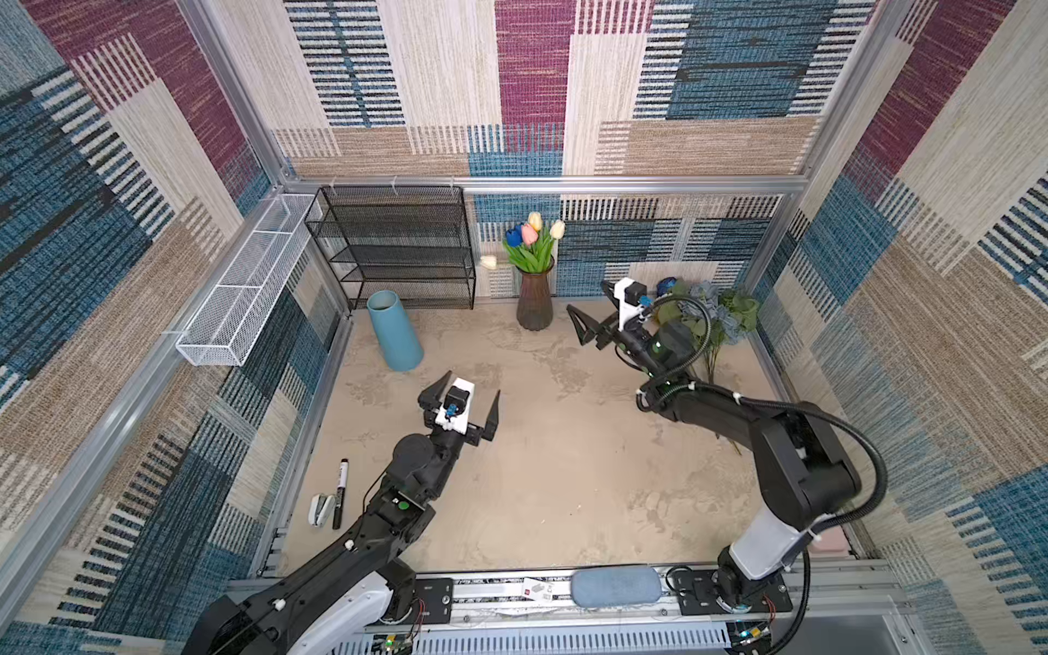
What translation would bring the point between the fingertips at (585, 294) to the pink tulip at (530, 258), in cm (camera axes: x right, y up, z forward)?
-10.7, 10.5, 18.0
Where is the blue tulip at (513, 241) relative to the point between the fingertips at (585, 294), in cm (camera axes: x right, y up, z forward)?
-14.7, 13.9, 14.5
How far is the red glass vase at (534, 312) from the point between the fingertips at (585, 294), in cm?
33.8
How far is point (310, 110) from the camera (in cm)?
84.4
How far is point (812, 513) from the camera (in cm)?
47.7
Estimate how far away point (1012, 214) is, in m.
0.57
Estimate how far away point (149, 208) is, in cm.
62.4
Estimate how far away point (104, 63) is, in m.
0.56
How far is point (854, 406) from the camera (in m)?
0.86
